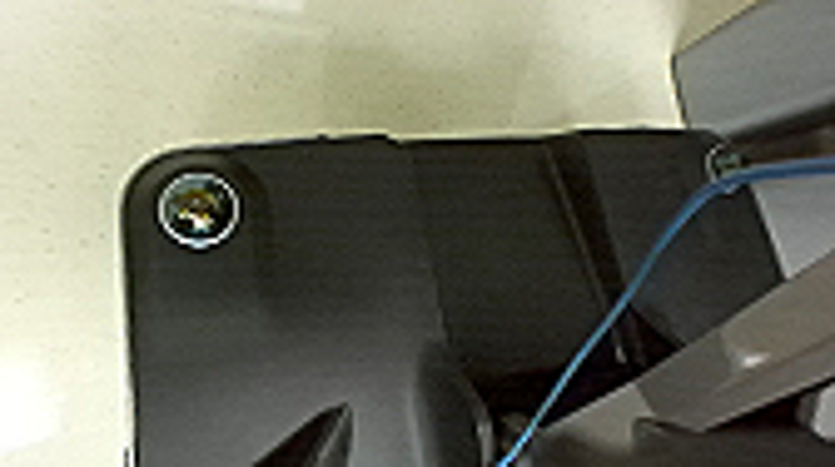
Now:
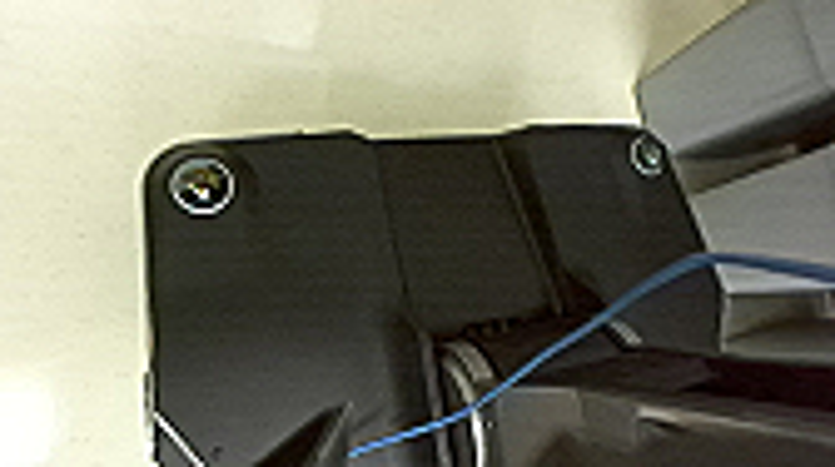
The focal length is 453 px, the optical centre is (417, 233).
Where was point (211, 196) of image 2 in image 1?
[211, 224]
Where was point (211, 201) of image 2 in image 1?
[211, 230]
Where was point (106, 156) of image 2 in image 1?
[78, 149]
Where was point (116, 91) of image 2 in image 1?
[89, 70]
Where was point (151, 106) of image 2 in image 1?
[131, 89]
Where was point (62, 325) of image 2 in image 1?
[28, 351]
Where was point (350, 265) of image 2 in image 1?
[384, 310]
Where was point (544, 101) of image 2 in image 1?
[578, 89]
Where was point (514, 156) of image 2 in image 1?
[568, 162]
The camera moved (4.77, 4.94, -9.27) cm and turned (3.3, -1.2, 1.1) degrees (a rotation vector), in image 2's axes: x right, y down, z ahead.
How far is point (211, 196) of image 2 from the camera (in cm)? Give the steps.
Match in image 1: (211, 224)
Lens distortion: small
Without the rotation = (211, 224) rotated by (-3.3, 1.2, -1.1) degrees = (222, 254)
Disparity in y = 254 − 196 = 58 px
Pixels from centre = 254 − 233 = 21 px
Depth = (focal length × move down − pixels from centre × move ahead) / disparity = (453 × 4.94 − 21 × (-9.27)) / 58 = (2237.82 − (-194.67)) / 58 = 2432.49 / 58 = 41.9 cm
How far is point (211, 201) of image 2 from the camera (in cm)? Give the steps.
Match in image 1: (211, 230)
Lens distortion: small
Without the rotation = (211, 230) rotated by (-3.3, 1.2, -1.1) degrees = (222, 260)
Disparity in y = 260 − 201 = 59 px
Pixels from centre = 260 − 233 = 27 px
Depth = (focal length × move down − pixels from centre × move ahead) / disparity = (453 × 4.94 − 27 × (-9.27)) / 59 = (2237.82 − (-250.29)) / 59 = 2488.11 / 59 = 42.2 cm
